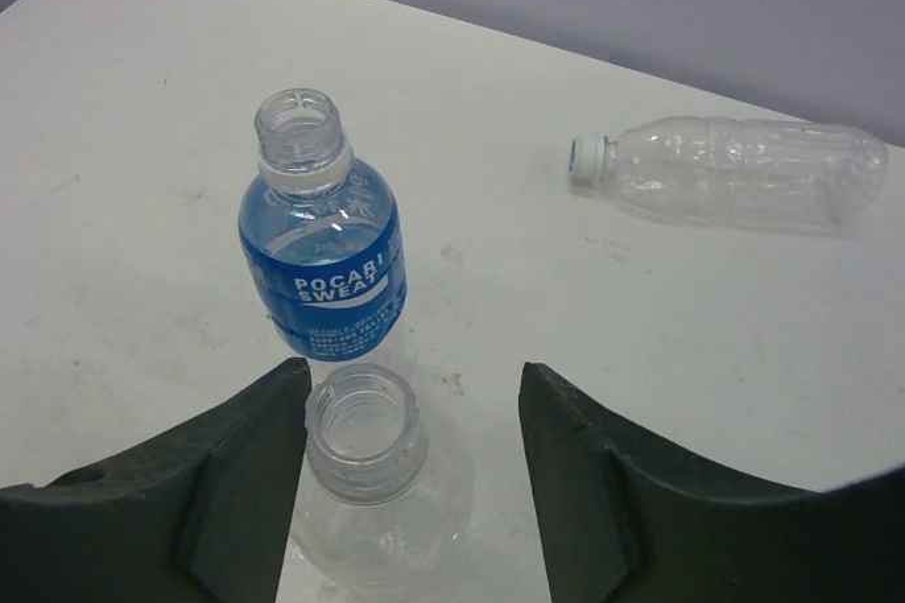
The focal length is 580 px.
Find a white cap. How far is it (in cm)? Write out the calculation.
Pixel: (587, 149)
Edge pixels: (584, 184), (589, 137)
Apparent span = √((589 − 584)² + (184 − 137)²) = 47 px
Actual span ≈ 3.4 cm
Depth = focal length × actual span ÷ apparent span = 580 × 3.4 ÷ 47 = 42.0 cm
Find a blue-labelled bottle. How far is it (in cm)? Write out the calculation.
Pixel: (319, 211)
Edge pixels: (244, 249), (394, 199)
Apparent span = √((394 − 244)² + (249 − 199)²) = 158 px
Actual span ≈ 5.8 cm
Depth = focal length × actual span ÷ apparent span = 580 × 5.8 ÷ 158 = 21.3 cm
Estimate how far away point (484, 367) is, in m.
0.365
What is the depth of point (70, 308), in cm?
37.5
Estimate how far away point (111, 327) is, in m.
0.369
